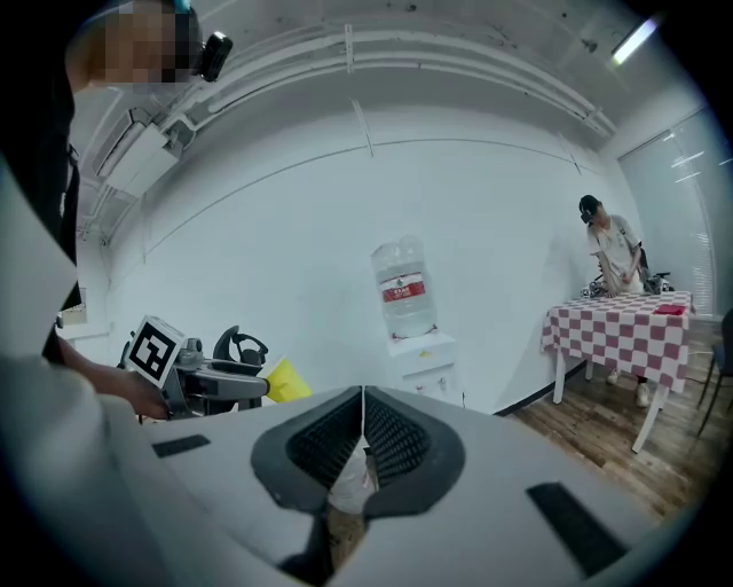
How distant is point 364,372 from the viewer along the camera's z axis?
3.147 ft

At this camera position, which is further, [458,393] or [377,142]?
[377,142]

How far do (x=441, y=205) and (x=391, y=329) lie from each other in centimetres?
80.0

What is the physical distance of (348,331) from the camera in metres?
0.962

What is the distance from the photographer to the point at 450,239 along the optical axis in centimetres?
94.0

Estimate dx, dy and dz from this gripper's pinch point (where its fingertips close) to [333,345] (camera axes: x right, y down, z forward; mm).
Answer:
(-184, 234, 858)

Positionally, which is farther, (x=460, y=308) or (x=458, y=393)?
(x=460, y=308)

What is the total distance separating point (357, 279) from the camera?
95.9 cm

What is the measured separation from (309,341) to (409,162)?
128.9cm

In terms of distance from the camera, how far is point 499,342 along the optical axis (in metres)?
0.929

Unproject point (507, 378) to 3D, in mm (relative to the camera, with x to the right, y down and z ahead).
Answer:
(969, 571, 927)

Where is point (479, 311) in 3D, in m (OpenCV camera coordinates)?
(0.676, 0.093, 0.934)

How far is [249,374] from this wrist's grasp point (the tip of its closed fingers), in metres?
0.246

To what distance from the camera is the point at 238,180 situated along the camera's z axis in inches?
38.98

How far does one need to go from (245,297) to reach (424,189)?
1.321 metres

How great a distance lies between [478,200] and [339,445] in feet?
4.371

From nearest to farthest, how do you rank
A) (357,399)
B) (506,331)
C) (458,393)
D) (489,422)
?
(489,422)
(357,399)
(458,393)
(506,331)

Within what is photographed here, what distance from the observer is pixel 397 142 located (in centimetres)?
94.7

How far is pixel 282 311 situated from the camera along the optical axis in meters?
0.976

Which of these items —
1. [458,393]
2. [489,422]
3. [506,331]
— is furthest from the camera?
[506,331]

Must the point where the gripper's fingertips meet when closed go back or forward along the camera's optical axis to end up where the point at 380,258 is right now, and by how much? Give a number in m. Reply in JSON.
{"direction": "forward", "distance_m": 0.655}

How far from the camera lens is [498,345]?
93.0cm

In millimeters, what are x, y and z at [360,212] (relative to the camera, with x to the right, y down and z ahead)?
(-40, -488, 957)

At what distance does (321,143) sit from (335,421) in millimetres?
1471

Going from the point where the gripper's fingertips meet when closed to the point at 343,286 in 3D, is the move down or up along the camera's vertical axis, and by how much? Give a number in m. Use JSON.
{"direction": "up", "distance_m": 0.108}

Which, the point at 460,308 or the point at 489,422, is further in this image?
the point at 460,308

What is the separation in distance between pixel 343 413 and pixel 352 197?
3.587 ft
